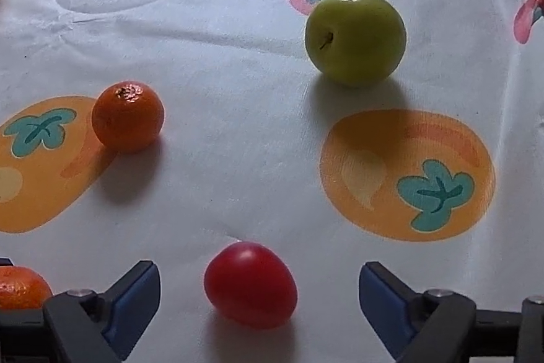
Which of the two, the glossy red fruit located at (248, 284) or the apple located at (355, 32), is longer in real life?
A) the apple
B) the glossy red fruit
A
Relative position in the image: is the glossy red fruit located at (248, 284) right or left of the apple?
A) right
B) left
B
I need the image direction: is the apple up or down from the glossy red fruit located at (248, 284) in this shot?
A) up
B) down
A
